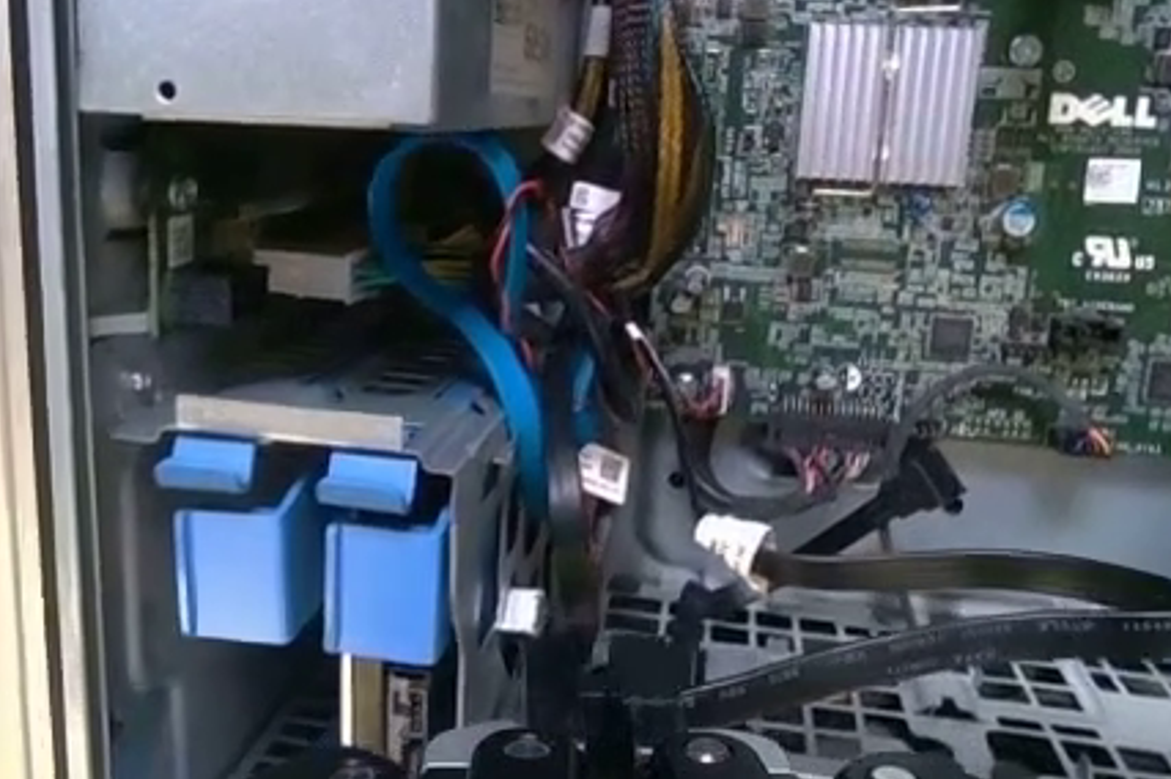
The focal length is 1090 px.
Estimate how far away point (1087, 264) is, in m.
0.289
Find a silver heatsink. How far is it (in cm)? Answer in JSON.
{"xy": [892, 89], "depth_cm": 28.2}
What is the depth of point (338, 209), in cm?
26.5
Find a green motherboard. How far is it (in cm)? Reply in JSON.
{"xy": [1073, 196], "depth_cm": 28.6}
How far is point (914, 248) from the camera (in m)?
0.296
